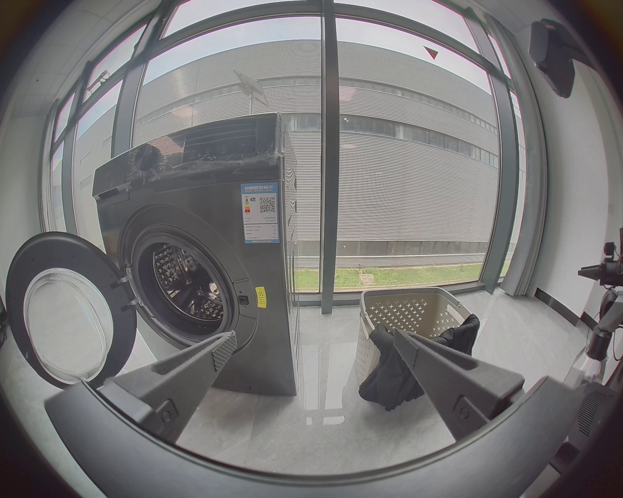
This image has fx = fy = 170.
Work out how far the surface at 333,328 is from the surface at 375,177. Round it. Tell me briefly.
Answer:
Looks like 0.88 m.
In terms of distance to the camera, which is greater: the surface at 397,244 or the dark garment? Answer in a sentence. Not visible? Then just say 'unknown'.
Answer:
It's the surface at 397,244.
